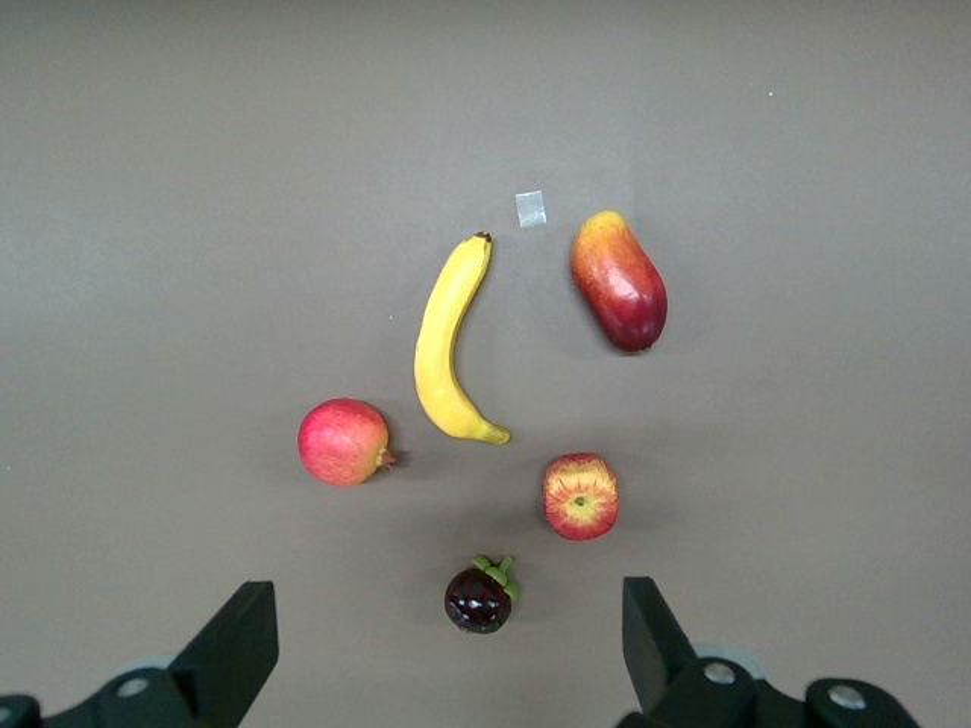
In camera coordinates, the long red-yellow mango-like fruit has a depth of 47.7 centimetres.
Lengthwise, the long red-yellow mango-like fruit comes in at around 11.4 centimetres.
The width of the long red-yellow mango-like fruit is 6.3 centimetres.
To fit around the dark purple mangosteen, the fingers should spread 6.7 centimetres.
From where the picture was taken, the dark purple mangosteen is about 51.3 centimetres away.
